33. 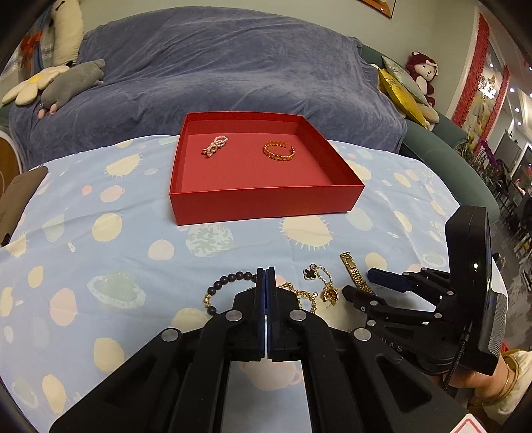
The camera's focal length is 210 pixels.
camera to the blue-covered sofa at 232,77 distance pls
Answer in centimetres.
Approx. 75.1 cm.
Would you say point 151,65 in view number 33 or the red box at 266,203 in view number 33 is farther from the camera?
Point 151,65 in view number 33.
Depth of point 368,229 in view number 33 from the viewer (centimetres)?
Approx. 27.5 cm.
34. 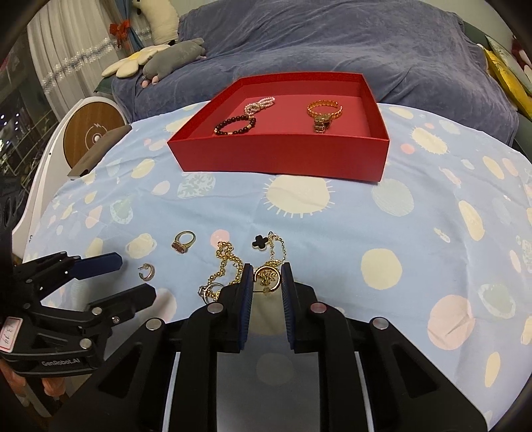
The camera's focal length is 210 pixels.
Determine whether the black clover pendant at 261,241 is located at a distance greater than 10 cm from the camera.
Yes.
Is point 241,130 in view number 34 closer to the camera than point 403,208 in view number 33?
Yes.
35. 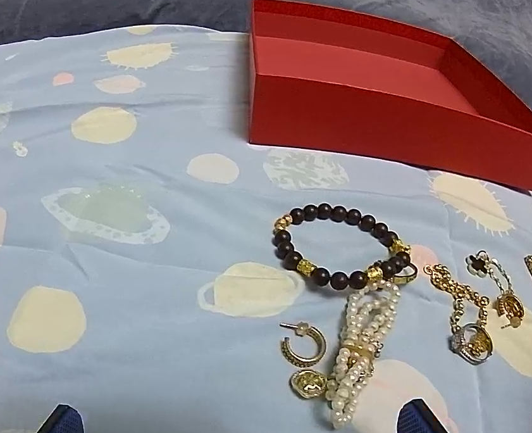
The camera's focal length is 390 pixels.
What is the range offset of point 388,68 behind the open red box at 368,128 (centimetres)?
Approx. 16.0 cm.
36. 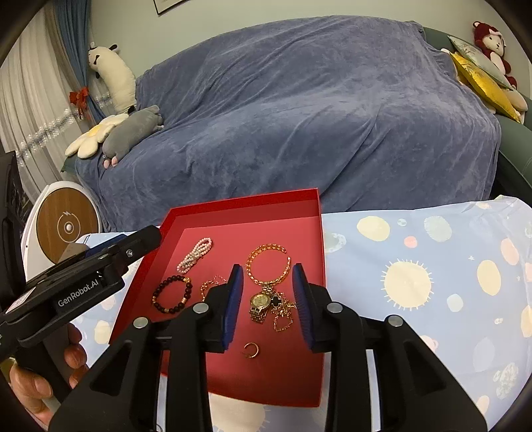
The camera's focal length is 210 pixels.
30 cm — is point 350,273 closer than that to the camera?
Yes.
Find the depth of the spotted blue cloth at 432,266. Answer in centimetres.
Approx. 18.2 cm.
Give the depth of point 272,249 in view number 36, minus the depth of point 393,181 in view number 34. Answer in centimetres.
8.3 cm.
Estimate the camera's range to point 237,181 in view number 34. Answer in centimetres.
Approx. 21.5 cm.
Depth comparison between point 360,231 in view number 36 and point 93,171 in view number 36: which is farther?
Point 93,171 in view number 36.
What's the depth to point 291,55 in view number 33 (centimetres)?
Approx. 91.8 cm.
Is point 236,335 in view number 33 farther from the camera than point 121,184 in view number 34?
No.
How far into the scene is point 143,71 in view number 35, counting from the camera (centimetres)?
Approx. 30.8 cm.
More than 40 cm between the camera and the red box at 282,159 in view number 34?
No.
